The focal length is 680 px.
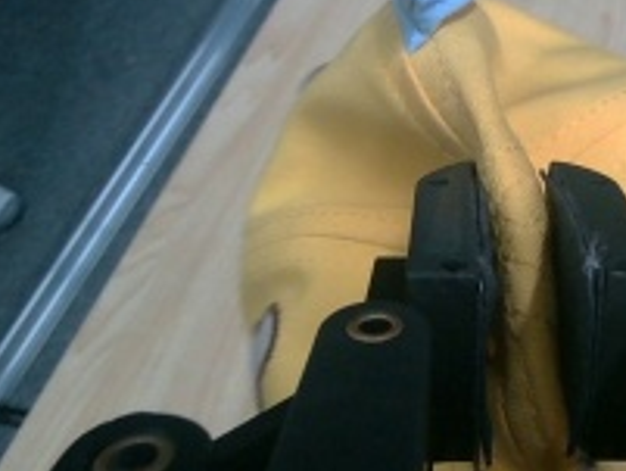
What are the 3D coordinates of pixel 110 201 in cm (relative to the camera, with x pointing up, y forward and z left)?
(6.6, 135.0, 36.4)

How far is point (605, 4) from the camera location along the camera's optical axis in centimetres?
42.3

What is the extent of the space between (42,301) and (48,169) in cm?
27.1

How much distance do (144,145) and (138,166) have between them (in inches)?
1.79

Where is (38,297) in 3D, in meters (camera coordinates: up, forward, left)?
(-0.108, 1.332, 0.476)

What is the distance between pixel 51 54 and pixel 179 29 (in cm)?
30.4

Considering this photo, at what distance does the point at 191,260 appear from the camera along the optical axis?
19.02 inches

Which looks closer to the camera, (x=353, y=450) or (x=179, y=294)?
(x=353, y=450)

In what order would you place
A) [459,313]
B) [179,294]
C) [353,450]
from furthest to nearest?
[179,294]
[459,313]
[353,450]

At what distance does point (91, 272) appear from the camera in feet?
4.290

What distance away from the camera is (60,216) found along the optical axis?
138.4 cm

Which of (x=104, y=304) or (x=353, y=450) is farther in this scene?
(x=104, y=304)

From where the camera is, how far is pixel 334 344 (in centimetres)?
7.1

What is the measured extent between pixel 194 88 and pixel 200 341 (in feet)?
3.261

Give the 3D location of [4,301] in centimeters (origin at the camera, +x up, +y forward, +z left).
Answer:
(-11.5, 136.0, 54.3)

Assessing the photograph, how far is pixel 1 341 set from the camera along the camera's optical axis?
4.361 ft

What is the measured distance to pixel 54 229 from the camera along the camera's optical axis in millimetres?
1377

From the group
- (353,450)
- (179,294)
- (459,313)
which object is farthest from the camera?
(179,294)

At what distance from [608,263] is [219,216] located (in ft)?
1.394

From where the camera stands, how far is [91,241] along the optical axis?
1333 millimetres

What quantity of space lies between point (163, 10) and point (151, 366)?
117.6 centimetres

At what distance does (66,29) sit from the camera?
157.4cm
